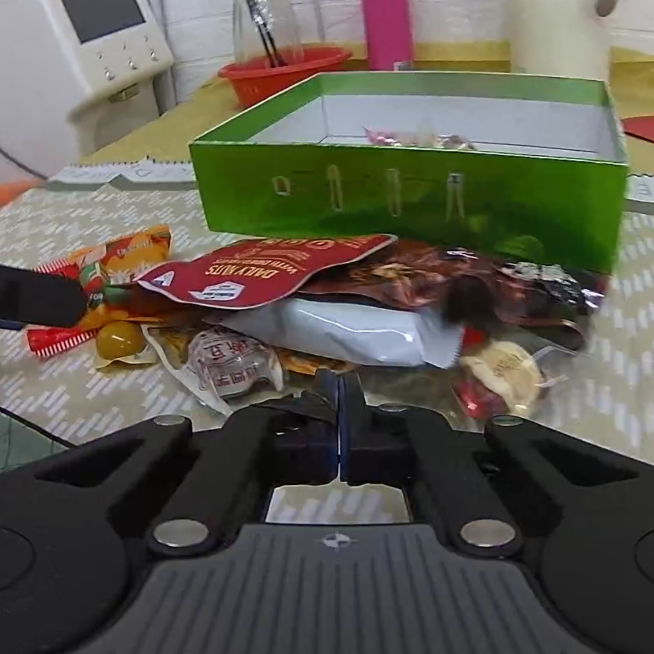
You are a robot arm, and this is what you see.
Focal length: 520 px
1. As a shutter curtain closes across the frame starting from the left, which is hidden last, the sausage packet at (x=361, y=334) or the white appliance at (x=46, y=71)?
the sausage packet
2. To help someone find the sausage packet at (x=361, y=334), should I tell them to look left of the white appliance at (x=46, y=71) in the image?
no
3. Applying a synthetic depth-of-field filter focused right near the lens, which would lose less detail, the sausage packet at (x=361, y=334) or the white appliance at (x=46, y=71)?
the sausage packet
